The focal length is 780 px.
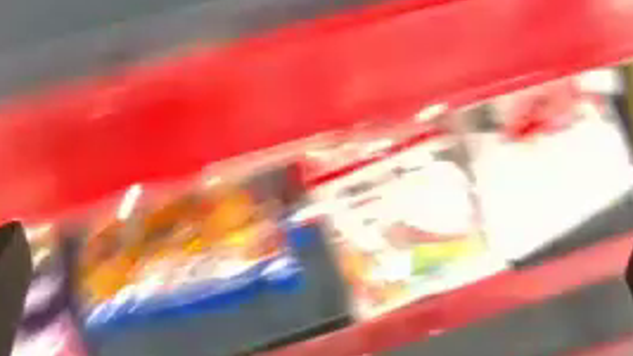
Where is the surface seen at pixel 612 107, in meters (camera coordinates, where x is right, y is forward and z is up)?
(0.238, 0.659, 0.054)

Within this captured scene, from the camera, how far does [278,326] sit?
58.4cm

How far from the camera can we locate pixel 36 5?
206 mm

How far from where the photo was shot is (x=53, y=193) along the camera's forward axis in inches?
8.17

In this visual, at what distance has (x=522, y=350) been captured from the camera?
100.5 centimetres

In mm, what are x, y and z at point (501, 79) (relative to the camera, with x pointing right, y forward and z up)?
(53, 234, 27)

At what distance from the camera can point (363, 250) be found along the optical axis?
0.598 metres

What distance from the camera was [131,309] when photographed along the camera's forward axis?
1.830 ft

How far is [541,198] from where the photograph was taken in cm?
62.6

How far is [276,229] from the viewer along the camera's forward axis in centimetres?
58.8

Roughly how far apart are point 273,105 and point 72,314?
16.12 inches

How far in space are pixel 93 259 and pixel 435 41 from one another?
1.338 ft

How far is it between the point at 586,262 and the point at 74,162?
52.8 centimetres

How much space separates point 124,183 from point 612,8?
0.146 meters

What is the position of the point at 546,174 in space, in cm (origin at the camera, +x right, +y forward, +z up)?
(17.8, 62.7, 0.0)

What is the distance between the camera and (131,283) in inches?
22.01

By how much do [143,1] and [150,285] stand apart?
0.381 metres
